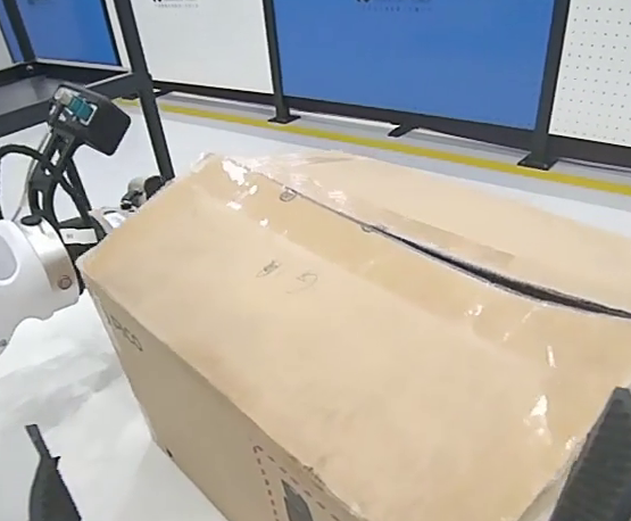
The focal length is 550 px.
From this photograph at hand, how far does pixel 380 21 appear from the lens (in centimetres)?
271.8

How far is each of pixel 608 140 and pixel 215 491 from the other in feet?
7.841

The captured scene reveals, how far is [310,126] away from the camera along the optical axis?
301.4 cm

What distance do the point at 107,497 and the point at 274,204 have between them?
0.806 ft

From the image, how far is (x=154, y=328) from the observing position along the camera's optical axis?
0.917 ft

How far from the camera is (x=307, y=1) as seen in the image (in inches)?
114.61

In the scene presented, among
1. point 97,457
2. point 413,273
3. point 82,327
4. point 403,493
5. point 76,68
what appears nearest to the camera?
point 403,493

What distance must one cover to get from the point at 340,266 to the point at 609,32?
2294mm

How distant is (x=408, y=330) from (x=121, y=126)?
1.024ft

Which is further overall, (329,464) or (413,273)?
(413,273)

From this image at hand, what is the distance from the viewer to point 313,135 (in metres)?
2.884

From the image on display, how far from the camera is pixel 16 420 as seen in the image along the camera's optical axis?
459mm

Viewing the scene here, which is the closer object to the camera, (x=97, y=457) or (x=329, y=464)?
(x=329, y=464)

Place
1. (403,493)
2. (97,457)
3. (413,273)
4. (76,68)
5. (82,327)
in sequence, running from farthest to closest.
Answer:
(76,68)
(82,327)
(97,457)
(413,273)
(403,493)

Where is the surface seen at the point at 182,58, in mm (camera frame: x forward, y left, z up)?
(3604, 831, 1157)

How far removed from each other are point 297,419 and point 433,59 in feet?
8.664

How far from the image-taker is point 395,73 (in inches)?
109.99

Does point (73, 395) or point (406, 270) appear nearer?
point (406, 270)

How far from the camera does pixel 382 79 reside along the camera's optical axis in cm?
284.9

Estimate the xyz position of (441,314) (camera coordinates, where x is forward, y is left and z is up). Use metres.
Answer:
(0.236, -0.052, -0.027)

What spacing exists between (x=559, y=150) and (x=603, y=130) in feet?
0.633

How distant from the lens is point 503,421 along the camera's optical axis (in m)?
0.188

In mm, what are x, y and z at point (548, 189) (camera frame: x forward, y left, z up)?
(2181, -883, 249)
